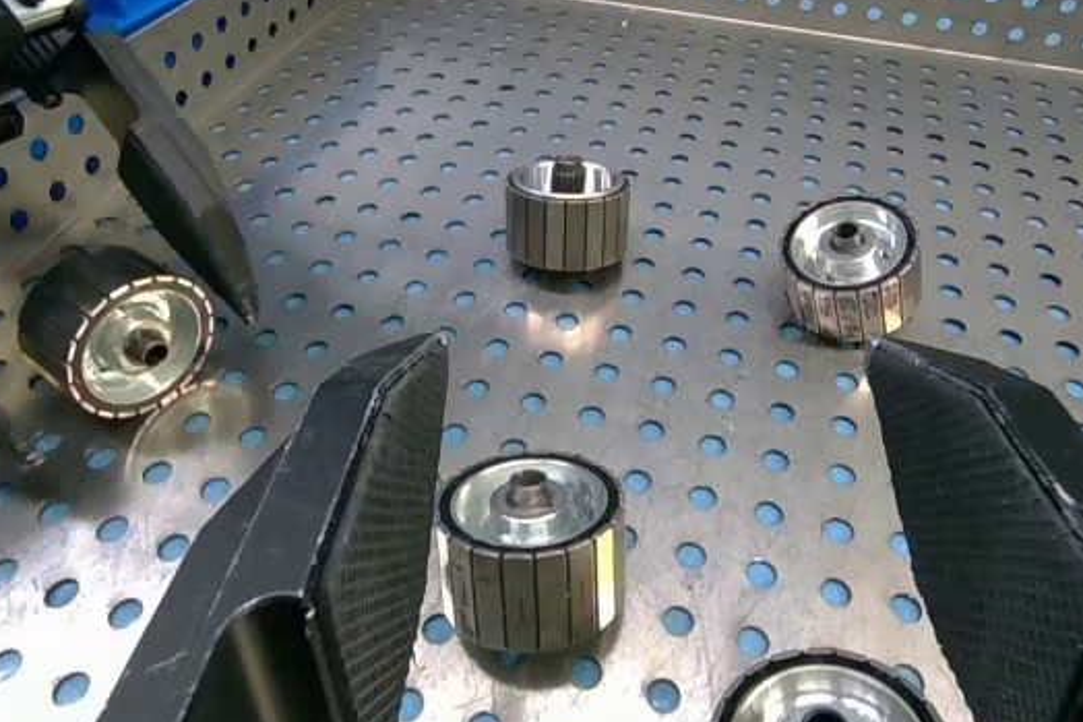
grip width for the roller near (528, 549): 3.5 cm
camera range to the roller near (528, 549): 15.5 cm
